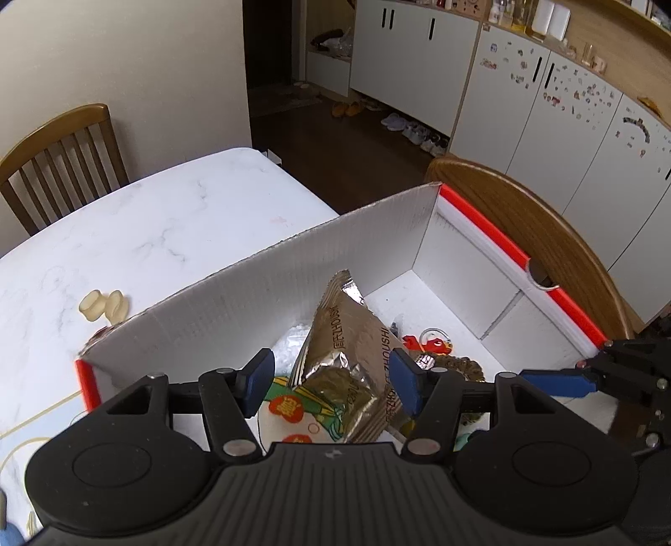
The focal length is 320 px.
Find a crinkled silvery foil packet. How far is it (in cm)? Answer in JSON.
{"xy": [343, 357], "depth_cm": 16.4}
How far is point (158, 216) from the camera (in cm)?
34.7
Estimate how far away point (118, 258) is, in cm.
30.5
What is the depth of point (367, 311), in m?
0.20
